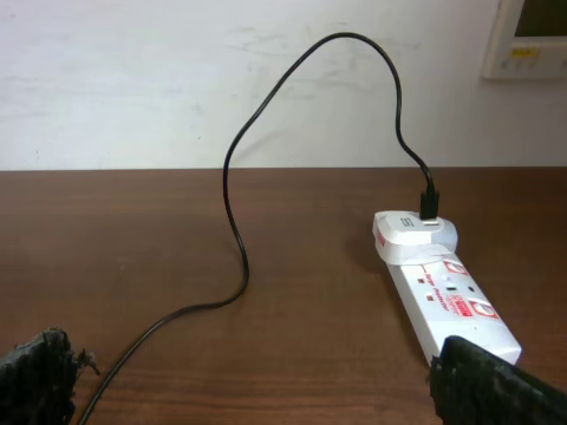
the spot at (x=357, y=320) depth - 33.8 cm
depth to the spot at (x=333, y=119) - 59.7 cm
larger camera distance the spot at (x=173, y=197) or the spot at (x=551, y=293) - the spot at (x=173, y=197)
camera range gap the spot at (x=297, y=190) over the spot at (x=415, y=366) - 25.6 cm
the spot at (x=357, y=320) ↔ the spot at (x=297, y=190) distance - 25.4 cm
